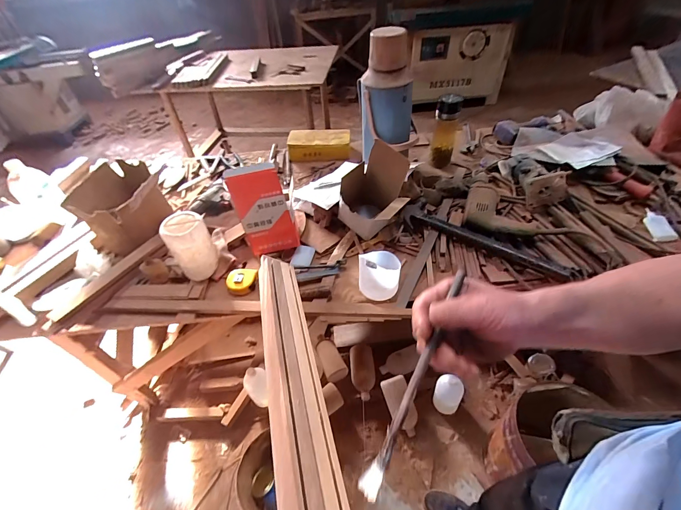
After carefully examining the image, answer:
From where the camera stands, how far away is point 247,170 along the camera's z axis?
696 mm

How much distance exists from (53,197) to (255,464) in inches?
39.22

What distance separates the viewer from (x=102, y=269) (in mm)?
826

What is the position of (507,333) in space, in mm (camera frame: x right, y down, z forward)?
(149, 71, 284)

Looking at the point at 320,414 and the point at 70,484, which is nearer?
the point at 320,414

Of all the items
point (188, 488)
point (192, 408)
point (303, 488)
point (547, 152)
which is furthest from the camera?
point (192, 408)

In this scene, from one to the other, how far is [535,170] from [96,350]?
1.363m

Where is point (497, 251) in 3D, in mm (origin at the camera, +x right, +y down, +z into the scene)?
(378, -7, 763)

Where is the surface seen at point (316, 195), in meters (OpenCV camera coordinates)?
(-0.068, -0.172, 0.914)

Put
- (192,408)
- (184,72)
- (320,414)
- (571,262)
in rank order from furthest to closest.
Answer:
(184,72), (192,408), (571,262), (320,414)

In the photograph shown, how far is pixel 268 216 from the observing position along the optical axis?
2.512ft

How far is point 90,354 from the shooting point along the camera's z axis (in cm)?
94.6

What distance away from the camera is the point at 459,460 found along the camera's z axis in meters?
1.095

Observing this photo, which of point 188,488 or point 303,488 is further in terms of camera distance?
point 188,488

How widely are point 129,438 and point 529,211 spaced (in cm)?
158.6

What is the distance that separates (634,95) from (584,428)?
123.3cm

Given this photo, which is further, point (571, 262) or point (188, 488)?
point (188, 488)

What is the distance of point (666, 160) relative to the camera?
3.112ft

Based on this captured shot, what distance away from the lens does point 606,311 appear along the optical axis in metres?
0.316

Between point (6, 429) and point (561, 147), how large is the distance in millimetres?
2267

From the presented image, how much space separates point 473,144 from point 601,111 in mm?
428

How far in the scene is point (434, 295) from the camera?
0.299m

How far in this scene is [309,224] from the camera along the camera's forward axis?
904mm
